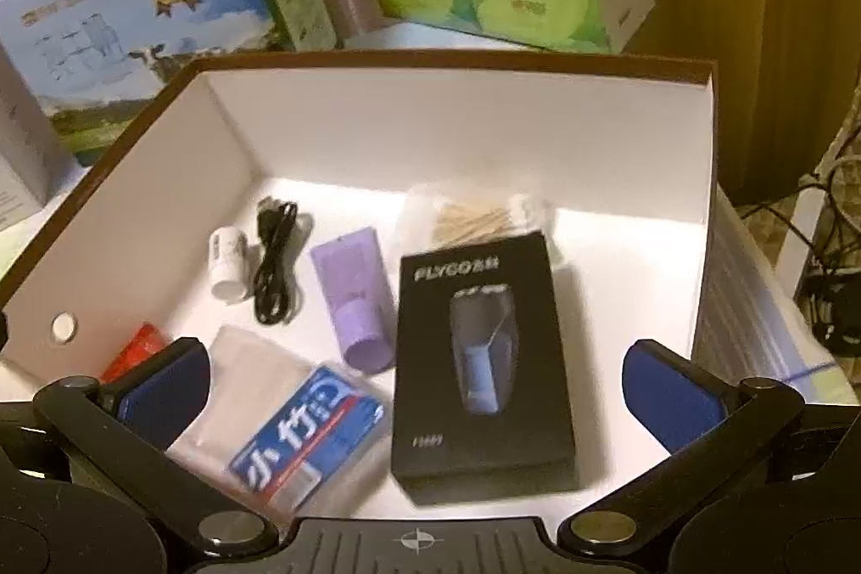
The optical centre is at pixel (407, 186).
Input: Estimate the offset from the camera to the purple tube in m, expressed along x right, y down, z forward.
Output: (-0.040, 0.047, 0.383)
